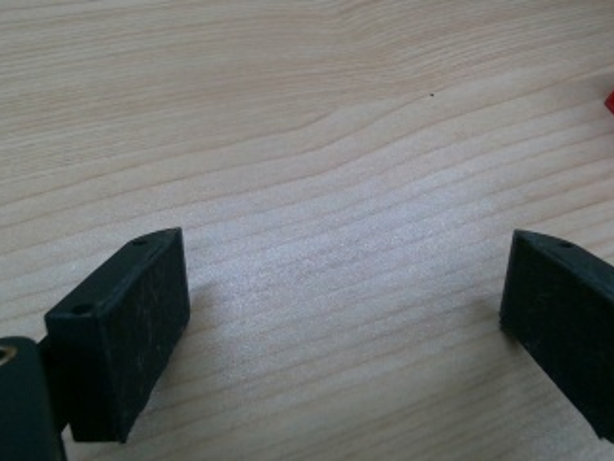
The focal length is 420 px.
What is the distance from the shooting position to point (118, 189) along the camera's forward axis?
0.394 ft

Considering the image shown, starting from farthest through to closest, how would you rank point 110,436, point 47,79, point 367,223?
point 47,79
point 367,223
point 110,436

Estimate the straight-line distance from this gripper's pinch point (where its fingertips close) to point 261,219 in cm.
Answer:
2.4

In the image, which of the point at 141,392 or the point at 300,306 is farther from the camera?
the point at 300,306

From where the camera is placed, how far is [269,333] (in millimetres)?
101

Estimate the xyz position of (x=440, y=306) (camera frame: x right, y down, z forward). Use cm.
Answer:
(3.3, 1.9, 10.5)

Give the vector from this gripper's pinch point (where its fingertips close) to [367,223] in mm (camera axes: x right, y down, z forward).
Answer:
(8, -9, 2)

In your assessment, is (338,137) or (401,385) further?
(338,137)

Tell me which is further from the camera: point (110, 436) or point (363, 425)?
point (363, 425)

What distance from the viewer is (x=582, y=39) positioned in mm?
153

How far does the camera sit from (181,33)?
0.15m

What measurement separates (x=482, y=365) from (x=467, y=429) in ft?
0.05

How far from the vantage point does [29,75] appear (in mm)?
141

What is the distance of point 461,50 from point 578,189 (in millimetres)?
64

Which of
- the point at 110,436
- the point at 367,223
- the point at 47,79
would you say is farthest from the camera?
the point at 47,79

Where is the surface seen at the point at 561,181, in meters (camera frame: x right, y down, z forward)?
(0.075, -0.014, 0.123)

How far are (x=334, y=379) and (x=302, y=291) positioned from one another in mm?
23

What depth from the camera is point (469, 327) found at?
102 mm

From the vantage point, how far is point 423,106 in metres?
0.14

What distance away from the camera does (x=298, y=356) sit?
0.10 meters

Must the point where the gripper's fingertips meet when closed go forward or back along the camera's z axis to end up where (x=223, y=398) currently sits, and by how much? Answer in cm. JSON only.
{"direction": "back", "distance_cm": 1.9}

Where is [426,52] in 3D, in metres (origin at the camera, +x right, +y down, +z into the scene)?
(0.043, -0.063, 0.149)

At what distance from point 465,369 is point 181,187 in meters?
0.09

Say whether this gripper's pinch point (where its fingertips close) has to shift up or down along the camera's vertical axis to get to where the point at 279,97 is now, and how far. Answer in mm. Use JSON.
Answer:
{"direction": "up", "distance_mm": 52}

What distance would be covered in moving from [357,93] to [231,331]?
0.09 meters

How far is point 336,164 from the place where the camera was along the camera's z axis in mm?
125

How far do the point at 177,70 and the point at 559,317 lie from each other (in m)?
0.13
